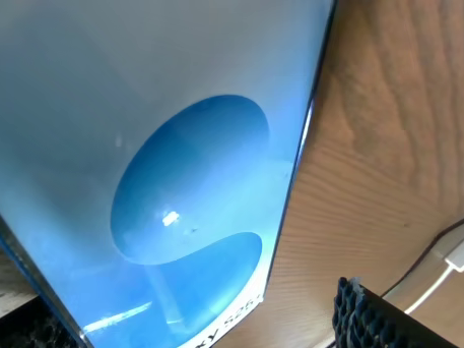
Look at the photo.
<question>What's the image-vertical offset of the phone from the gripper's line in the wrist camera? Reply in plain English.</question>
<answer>In the tool frame, the up-or-down offset from the tool line to the phone is 59 millimeters up.</answer>
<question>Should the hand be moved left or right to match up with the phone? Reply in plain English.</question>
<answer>To reach the phone, the hand has to go left.</answer>
